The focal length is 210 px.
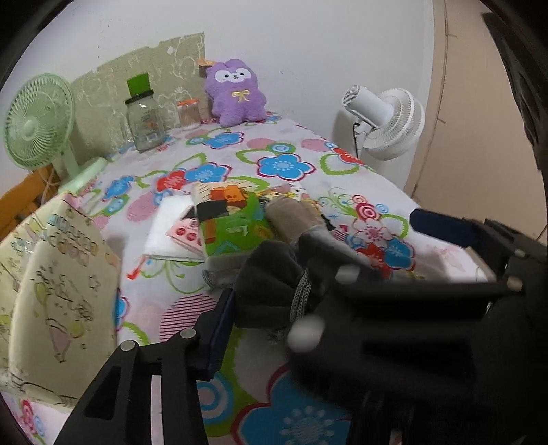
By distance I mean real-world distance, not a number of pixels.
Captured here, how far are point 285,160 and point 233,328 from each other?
24.4cm

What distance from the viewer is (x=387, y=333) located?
0.04m

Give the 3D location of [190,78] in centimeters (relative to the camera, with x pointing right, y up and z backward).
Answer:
(-23.5, 43.9, -41.7)

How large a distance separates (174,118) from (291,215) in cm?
55.1

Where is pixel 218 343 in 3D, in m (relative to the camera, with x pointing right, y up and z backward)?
(-0.023, -0.041, -0.075)

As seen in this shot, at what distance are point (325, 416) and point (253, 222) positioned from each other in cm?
14.0

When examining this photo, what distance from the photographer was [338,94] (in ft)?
2.02

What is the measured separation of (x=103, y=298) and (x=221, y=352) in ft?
0.41

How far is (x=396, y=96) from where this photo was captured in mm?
499

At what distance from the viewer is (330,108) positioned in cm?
64.7

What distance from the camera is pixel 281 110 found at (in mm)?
595

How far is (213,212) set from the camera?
146mm

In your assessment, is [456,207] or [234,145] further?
[456,207]

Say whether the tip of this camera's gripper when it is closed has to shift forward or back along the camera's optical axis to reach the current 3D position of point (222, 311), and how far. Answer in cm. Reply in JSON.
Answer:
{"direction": "back", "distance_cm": 4.0}

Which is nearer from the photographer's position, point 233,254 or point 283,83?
point 233,254

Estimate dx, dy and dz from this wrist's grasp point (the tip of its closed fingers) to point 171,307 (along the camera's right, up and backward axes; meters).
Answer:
(-0.082, -0.019, -0.014)

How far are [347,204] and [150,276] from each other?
21.3 centimetres

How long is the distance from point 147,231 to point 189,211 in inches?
2.87

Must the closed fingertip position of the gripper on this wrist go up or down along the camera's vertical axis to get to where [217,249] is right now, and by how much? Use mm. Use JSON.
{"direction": "up", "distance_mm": 29}

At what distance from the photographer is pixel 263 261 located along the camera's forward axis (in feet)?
0.39

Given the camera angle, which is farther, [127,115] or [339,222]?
[127,115]

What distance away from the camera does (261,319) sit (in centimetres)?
11.0

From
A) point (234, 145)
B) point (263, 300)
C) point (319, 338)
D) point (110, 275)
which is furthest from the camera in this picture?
point (234, 145)

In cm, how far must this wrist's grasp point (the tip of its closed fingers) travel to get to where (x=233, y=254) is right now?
3.7

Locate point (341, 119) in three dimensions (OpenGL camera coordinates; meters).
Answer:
(0.254, 0.465, -0.697)

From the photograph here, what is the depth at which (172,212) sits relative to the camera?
0.587 feet

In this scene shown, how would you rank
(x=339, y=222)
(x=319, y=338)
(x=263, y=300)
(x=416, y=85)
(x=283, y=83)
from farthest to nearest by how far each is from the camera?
(x=416, y=85), (x=283, y=83), (x=339, y=222), (x=263, y=300), (x=319, y=338)
